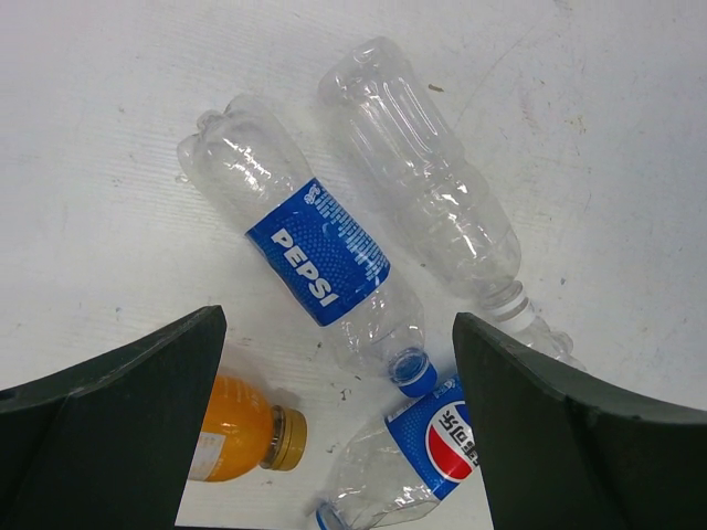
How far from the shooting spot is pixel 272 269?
30.6cm

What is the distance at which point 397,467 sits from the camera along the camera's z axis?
335mm

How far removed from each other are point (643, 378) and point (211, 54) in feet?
1.43

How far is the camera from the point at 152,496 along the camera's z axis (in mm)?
97

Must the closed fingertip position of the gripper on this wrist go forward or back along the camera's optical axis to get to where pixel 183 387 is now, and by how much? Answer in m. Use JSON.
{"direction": "back", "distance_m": 0.035}

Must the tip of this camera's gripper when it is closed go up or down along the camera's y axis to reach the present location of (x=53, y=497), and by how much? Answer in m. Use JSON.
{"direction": "down", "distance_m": 0.018}

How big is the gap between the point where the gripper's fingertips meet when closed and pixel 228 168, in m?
0.14

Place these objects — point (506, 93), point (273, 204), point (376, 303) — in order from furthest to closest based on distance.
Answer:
point (506, 93)
point (376, 303)
point (273, 204)

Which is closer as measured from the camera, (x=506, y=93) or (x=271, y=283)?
(x=271, y=283)

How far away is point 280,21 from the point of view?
296 millimetres

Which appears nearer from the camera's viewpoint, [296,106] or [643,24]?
[296,106]

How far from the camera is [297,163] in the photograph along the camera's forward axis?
254 mm

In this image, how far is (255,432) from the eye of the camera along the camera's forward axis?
263 millimetres

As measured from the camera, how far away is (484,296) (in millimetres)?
334

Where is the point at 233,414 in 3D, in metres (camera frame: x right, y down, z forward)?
(-0.069, 0.085, 0.255)

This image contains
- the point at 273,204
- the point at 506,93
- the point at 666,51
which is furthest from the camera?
the point at 666,51

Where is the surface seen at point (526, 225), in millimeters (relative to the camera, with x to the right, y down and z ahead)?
(139, -35, 345)

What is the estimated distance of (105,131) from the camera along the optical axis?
0.913 feet

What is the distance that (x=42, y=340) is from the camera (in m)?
0.28

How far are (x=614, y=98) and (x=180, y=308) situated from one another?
0.38 metres

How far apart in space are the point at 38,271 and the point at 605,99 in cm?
43.9

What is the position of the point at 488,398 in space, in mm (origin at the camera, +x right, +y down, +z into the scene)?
(36, 34, 114)

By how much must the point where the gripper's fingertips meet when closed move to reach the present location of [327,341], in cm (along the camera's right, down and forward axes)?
(-1.2, 3.5, 16.9)

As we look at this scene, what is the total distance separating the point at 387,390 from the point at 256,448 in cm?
10.9

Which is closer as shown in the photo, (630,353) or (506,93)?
(506,93)

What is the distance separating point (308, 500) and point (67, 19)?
1.199ft

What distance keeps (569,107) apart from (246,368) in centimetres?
32.2
